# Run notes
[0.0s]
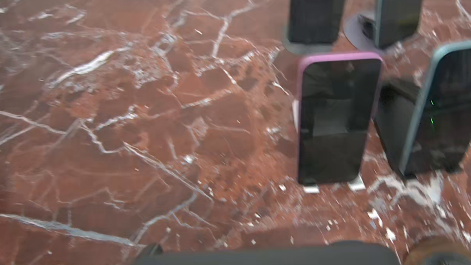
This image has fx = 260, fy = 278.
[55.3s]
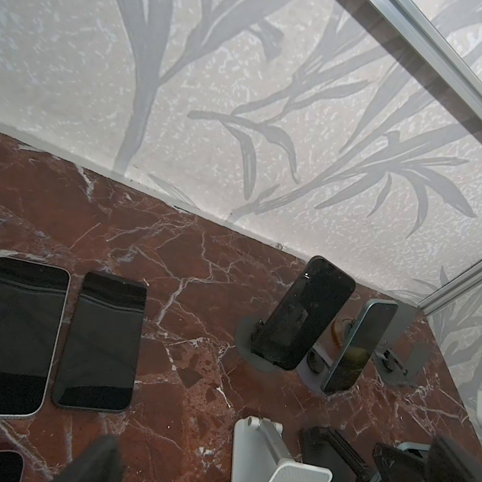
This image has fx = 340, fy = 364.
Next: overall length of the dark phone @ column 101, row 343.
close to 142 mm
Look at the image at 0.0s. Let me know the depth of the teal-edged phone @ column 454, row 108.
It's about 250 mm away.
